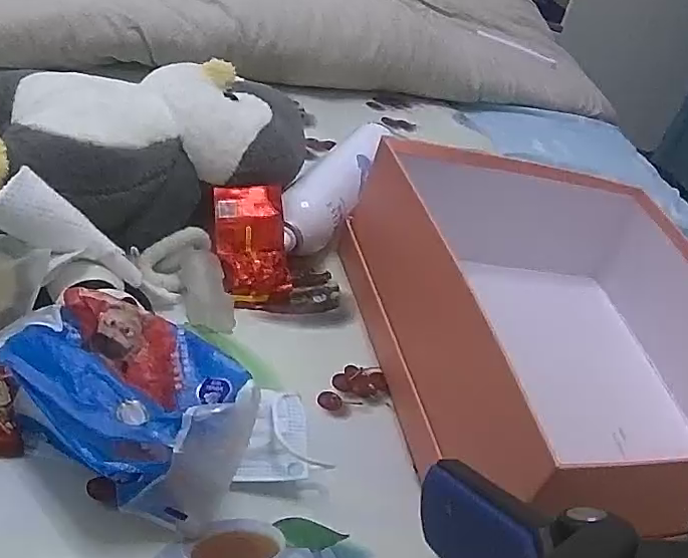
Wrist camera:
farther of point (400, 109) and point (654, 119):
point (654, 119)
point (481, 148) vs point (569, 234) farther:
point (481, 148)
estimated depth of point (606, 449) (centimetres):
58.7
